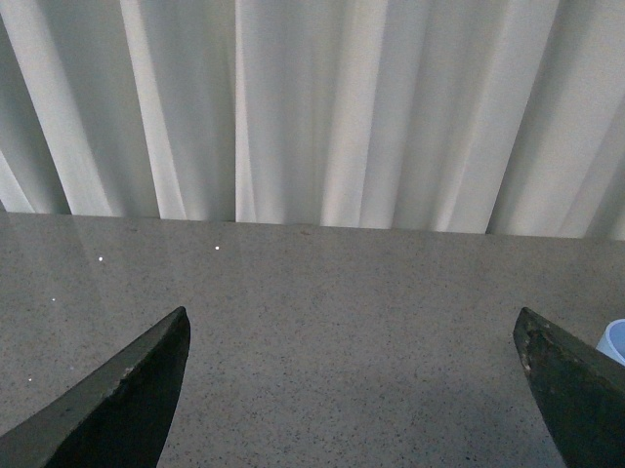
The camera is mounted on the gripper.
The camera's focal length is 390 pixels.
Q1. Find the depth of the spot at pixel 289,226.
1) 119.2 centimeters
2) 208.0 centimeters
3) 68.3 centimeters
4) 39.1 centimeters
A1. 3

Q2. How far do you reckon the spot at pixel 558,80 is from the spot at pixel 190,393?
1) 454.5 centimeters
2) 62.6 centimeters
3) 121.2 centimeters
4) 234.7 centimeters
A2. 2

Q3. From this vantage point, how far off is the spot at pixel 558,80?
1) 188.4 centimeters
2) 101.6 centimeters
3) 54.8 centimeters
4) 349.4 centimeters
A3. 3

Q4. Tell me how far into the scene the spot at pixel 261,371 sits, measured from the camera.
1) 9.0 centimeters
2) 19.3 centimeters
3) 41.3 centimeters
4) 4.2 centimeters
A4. 3

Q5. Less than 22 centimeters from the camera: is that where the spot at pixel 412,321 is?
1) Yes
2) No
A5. 2

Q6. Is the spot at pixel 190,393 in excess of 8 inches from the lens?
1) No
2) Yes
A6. 2

